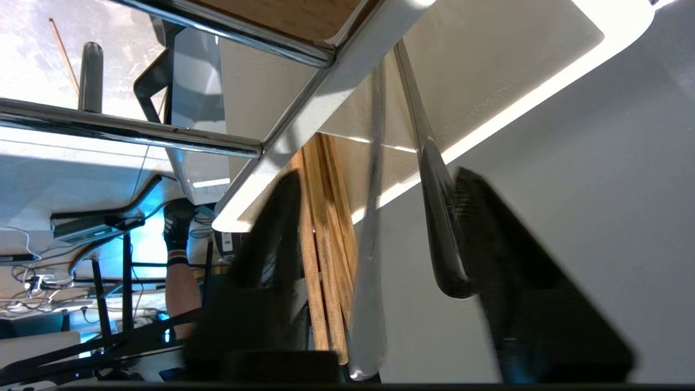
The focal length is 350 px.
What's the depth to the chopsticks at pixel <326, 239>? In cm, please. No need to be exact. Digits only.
18
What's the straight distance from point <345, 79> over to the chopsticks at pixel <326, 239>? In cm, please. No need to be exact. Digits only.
10
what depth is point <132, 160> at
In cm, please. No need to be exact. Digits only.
100
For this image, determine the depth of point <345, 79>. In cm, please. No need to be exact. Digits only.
10
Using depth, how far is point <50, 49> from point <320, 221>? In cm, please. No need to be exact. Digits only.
79
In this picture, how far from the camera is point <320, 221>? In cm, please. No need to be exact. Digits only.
18
